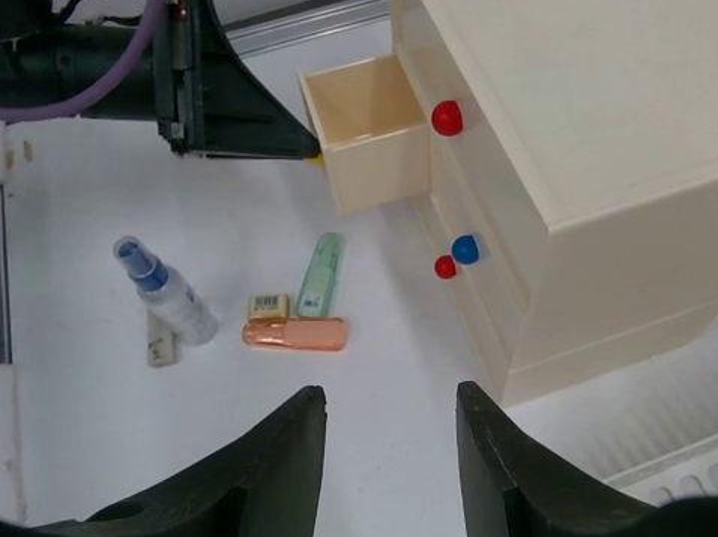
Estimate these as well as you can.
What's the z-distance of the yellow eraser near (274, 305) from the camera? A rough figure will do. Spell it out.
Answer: forty-nine centimetres
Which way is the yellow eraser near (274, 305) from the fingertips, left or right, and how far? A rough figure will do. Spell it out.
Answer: eleven centimetres left
